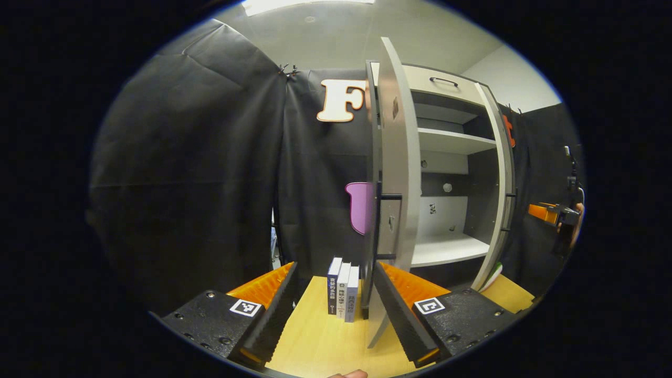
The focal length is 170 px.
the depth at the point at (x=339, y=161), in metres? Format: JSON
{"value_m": 0.763}
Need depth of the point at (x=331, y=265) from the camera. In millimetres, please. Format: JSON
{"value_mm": 576}
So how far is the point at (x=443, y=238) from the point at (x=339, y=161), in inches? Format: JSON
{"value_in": 24.6}
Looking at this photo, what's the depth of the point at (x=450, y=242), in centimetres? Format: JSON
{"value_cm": 55.0}
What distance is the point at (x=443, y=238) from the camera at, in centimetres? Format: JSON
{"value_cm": 60.3}
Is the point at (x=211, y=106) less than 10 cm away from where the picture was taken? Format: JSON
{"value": false}
